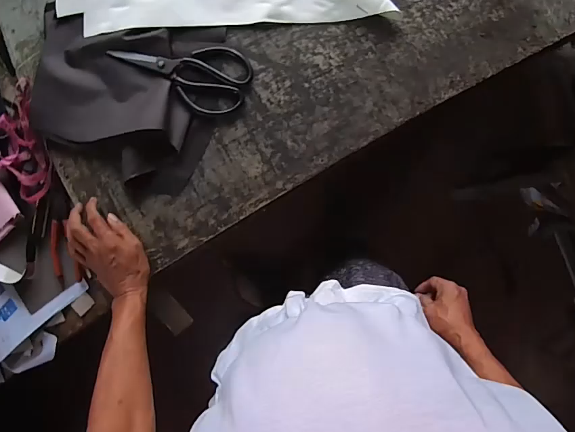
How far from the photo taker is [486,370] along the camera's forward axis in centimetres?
44.9

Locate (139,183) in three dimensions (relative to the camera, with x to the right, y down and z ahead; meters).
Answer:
(-0.210, -0.046, 0.562)

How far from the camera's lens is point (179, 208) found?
1.879ft

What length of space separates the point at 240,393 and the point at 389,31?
0.561m

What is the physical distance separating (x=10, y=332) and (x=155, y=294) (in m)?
0.721

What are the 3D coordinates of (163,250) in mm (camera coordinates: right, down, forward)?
(-174, 48, 565)

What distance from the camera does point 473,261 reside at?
4.616 feet

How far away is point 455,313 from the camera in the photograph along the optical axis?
546 mm

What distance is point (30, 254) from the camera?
0.547m

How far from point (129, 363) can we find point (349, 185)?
94.5 centimetres

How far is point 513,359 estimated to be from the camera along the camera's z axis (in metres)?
1.551

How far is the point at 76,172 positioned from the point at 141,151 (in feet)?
0.349

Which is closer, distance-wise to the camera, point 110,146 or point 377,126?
point 110,146

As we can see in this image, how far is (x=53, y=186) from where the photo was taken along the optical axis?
1.804ft

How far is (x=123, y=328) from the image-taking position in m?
0.472

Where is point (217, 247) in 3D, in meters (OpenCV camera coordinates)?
(-0.213, 0.094, 1.255)

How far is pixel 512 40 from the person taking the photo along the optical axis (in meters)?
0.630

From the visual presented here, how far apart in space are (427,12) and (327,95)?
0.793 ft

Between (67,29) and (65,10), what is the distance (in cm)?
3.2

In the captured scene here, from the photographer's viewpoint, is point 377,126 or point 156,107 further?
point 377,126
